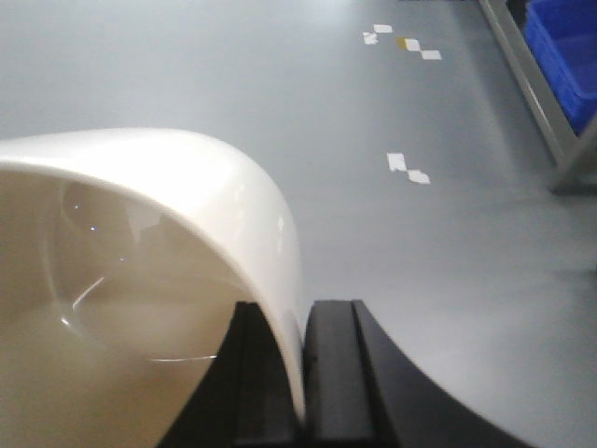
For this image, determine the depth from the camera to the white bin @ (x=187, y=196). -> 0.09m
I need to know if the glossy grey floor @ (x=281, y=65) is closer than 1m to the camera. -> nope
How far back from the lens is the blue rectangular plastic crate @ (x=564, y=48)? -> 1.03m
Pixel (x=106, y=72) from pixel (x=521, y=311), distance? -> 1.51m
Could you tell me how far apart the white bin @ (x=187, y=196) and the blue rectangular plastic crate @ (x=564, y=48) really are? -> 1.17m
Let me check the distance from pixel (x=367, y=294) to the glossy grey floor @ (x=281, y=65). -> 0.90m
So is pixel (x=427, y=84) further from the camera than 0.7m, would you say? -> yep
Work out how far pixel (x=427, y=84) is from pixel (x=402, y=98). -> 0.12m
